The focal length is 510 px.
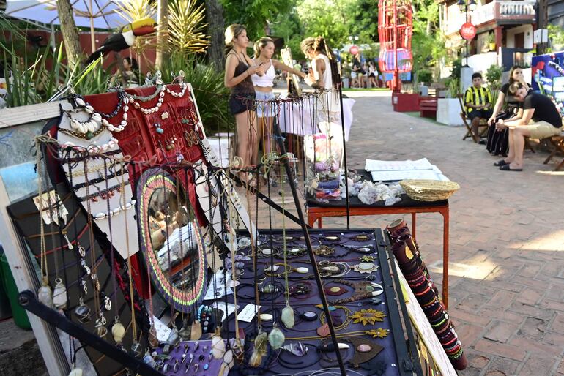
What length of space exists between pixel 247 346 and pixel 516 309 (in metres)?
2.25

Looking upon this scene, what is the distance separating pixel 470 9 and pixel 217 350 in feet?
105

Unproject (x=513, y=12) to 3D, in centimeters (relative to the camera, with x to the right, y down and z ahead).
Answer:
(1128, -853, 2498)

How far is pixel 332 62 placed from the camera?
12.9 feet

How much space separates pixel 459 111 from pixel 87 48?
9480mm

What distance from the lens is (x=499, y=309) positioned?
11.0ft

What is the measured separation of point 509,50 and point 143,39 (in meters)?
16.6

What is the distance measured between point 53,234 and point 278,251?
55.0 inches

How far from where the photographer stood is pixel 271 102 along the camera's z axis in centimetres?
386

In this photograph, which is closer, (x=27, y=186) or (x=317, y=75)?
(x=27, y=186)

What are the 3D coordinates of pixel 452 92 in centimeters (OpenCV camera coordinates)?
(456, -256, 1377)

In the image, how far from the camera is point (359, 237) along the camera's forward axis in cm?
288

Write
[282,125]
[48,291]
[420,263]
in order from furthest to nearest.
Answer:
1. [282,125]
2. [420,263]
3. [48,291]

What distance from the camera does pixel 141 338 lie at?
170 centimetres

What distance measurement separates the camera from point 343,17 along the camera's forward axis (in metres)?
37.9

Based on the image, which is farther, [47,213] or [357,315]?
[357,315]

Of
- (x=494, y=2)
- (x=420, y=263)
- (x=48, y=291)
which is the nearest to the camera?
(x=48, y=291)

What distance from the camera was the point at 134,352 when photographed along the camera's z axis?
159 centimetres

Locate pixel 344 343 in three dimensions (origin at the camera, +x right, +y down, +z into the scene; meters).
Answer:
(0.22, 0.54, 1.79)

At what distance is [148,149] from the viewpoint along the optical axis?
2.18 meters

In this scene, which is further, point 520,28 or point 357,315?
point 520,28

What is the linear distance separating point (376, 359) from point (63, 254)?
1.03 m

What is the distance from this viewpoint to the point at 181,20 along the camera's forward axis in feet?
21.3
